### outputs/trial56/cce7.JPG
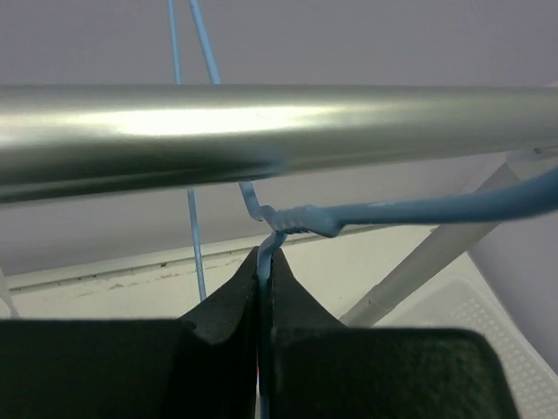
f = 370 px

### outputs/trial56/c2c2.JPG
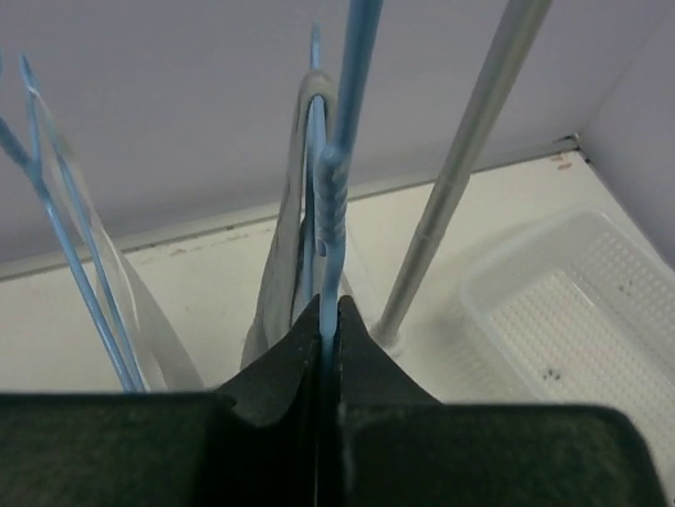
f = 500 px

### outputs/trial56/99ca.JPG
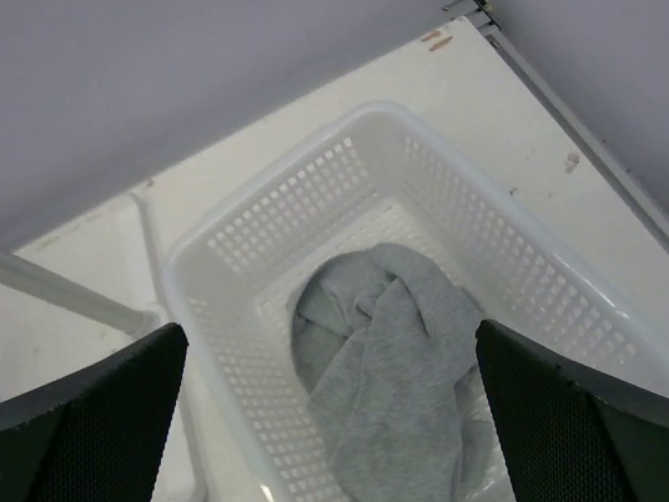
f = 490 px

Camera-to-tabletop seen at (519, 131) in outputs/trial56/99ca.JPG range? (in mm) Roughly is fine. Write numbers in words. five hundred fourteen millimetres
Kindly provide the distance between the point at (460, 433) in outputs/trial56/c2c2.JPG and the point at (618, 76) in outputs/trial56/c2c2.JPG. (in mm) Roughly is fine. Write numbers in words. nine hundred twenty millimetres
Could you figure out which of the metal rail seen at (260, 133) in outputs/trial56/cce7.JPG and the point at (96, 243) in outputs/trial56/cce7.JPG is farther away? the point at (96, 243) in outputs/trial56/cce7.JPG
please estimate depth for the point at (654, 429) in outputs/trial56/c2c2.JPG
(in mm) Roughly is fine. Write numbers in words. five hundred ninety-five millimetres
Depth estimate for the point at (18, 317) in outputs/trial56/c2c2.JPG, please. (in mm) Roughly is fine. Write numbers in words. five hundred eighty-six millimetres
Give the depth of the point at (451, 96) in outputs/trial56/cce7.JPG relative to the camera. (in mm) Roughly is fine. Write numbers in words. ninety-six millimetres
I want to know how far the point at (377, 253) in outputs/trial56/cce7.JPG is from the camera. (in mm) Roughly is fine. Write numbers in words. seven hundred twelve millimetres
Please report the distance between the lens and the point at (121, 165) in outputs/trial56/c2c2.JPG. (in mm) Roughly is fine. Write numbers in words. five hundred eighty-two millimetres
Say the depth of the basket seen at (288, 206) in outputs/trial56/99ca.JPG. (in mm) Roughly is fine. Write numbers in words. four hundred sixty-eight millimetres
